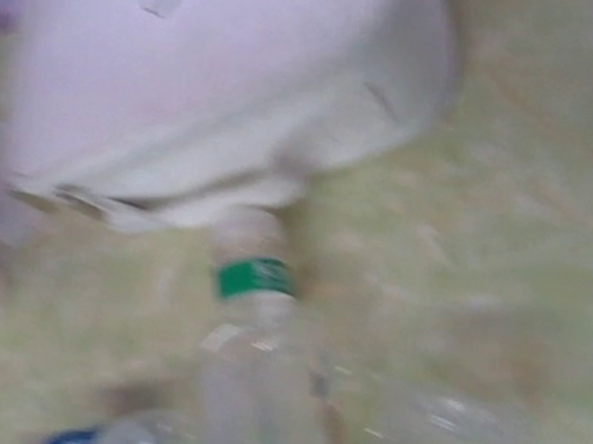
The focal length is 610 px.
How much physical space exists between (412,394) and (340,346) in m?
0.04

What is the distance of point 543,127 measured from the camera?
313mm

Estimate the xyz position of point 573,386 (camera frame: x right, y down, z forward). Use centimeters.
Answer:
(11.7, 7.0, 26.6)

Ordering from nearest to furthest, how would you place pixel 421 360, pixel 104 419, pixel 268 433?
pixel 268 433 < pixel 421 360 < pixel 104 419

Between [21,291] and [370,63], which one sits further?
[21,291]

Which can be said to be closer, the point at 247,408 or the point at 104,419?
the point at 247,408

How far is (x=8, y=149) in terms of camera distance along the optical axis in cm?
35.6

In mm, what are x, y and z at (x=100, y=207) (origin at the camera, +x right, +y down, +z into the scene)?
(-114, -9, 349)

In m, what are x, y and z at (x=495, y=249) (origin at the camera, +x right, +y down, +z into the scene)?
(0.094, 0.013, 0.301)

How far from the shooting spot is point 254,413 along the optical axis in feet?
0.87

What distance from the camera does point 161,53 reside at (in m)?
0.32

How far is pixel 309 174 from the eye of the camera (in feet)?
1.10

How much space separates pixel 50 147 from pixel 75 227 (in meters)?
0.12

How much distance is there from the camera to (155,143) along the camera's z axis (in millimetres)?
305

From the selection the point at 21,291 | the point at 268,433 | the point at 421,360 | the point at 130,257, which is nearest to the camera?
the point at 268,433

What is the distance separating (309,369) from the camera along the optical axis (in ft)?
0.97

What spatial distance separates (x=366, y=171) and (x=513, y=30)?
105mm

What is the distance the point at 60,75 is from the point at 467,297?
10.22 inches

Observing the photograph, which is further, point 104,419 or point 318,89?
point 104,419

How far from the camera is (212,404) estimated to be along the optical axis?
0.28m

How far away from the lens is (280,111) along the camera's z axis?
291 mm

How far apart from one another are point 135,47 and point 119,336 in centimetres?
18.0

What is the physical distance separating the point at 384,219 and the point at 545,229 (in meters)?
0.08
